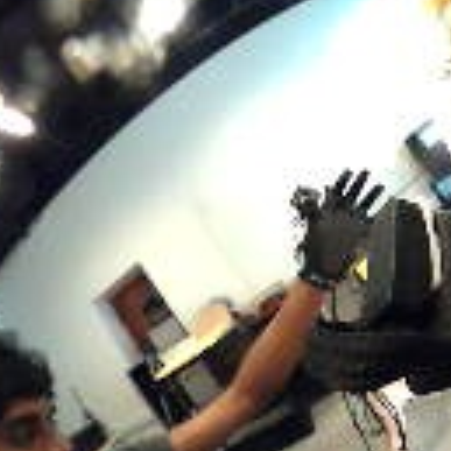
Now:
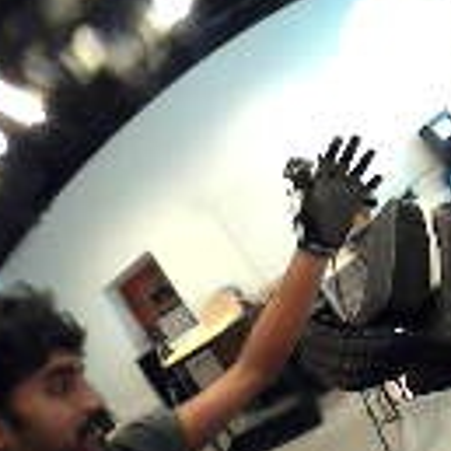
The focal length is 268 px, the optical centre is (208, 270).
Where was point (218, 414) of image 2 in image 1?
[209, 435]
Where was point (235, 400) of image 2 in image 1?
[227, 422]
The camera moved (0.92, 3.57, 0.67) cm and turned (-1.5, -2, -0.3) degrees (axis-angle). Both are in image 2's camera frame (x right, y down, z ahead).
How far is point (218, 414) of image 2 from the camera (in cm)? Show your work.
Match in image 1: (209, 435)
Lens distortion: too large to triangulate
Estimated depth ≈ 48.1 cm
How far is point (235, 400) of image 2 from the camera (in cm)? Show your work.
Match in image 1: (227, 422)
Lens distortion: too large to triangulate
Estimated depth ≈ 48.5 cm
